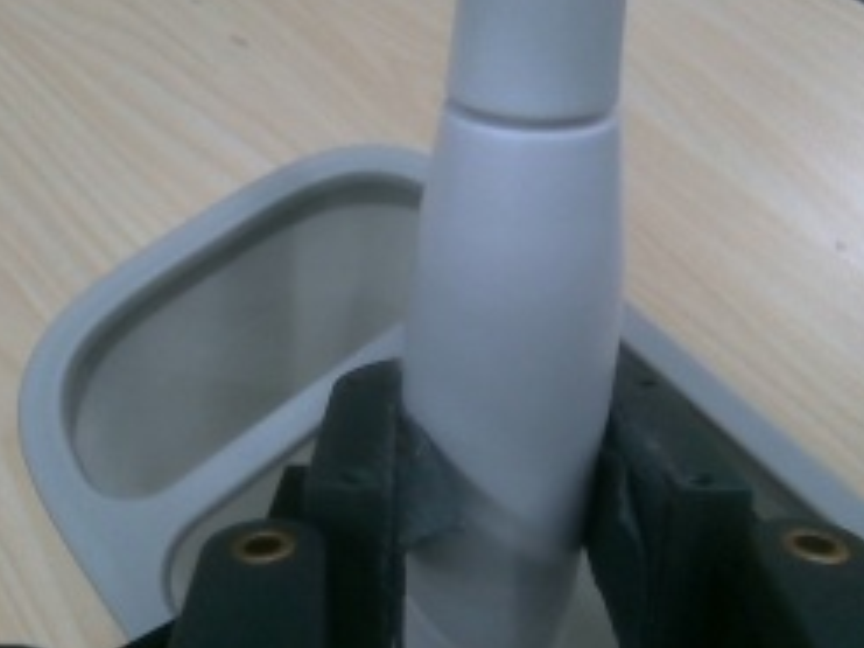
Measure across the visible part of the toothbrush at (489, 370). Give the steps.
Real size ≈ 2.4 cm
Edge pixels: (403, 369), (613, 373)
Size in the image = √((613 − 403)² + (373 − 369)²) = 210 px
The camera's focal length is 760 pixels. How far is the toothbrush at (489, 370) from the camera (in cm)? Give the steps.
Depth = focal length × real size / size in the image = 760 × 2.4 / 210 = 8.7 cm
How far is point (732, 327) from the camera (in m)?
0.241
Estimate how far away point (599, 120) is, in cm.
7.4
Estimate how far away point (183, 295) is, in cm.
12.1
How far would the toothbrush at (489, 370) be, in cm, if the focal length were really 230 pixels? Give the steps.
Depth = focal length × real size / size in the image = 230 × 2.4 / 210 = 2.6 cm
